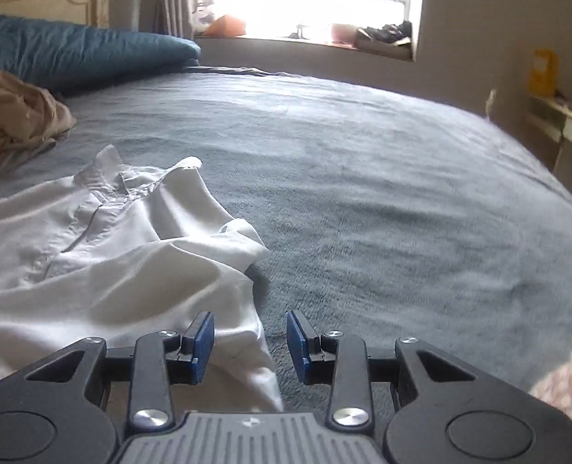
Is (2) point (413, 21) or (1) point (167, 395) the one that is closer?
(1) point (167, 395)

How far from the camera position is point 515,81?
1.46 meters

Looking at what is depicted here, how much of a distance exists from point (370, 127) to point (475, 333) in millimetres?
537

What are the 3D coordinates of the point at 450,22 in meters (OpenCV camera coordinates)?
(0.927, -1.139, 1.470)

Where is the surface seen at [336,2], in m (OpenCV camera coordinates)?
(0.429, -1.735, 2.171)

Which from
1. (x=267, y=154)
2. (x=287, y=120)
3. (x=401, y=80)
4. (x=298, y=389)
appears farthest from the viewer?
(x=401, y=80)

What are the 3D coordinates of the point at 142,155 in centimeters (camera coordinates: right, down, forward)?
(-21.8, -11.9, 48.7)

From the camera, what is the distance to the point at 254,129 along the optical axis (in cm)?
60.9

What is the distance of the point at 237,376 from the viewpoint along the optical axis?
0.646ft

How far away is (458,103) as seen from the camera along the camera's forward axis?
1.67m

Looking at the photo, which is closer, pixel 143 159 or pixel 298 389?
pixel 298 389

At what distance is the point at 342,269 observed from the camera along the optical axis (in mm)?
299

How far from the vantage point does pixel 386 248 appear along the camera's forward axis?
335 mm

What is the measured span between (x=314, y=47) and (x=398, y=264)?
6.076ft

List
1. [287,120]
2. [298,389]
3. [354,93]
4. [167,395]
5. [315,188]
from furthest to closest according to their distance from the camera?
[354,93], [287,120], [315,188], [298,389], [167,395]

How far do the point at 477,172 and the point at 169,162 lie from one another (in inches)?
20.80

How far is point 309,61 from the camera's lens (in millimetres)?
1849

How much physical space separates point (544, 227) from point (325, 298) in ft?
1.32

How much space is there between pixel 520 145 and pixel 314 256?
3.403 feet

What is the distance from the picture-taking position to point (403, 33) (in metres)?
1.86

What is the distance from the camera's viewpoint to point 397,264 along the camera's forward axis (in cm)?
31.5

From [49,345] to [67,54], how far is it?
1.07 meters
